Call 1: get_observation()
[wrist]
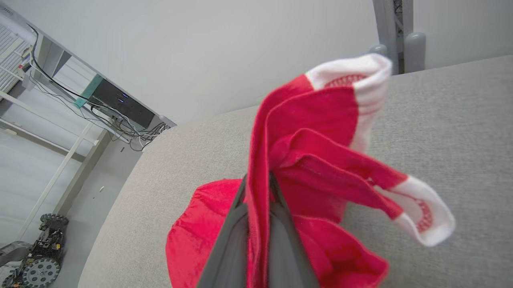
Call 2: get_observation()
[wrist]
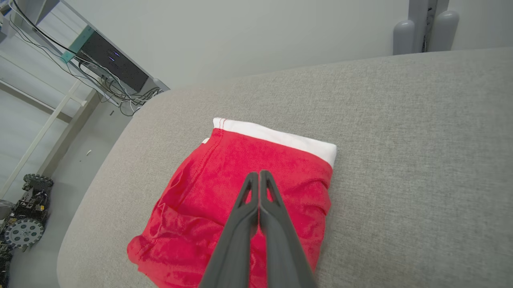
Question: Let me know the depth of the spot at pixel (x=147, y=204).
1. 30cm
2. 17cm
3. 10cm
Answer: 1

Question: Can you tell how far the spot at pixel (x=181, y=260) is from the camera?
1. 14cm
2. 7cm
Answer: 1

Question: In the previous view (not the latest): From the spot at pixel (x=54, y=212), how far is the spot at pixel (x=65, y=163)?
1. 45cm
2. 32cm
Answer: 1

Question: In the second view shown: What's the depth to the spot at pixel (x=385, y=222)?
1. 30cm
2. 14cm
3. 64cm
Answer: 2

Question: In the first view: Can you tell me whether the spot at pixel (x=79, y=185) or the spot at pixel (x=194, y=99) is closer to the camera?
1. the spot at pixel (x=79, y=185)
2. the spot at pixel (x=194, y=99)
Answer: 2

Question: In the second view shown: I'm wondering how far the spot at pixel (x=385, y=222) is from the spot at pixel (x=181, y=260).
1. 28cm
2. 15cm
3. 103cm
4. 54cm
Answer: 2

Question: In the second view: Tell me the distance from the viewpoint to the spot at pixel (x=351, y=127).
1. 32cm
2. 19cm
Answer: 2

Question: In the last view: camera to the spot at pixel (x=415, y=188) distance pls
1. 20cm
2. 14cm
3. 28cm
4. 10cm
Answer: 2

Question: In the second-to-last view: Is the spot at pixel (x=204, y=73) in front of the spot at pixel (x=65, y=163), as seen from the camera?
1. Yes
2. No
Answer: 1

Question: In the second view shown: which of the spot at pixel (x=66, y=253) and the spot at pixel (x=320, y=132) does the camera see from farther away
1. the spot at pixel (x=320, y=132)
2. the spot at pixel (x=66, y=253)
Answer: 2

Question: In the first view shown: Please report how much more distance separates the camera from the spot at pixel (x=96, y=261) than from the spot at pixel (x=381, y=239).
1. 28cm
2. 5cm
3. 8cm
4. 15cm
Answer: 1

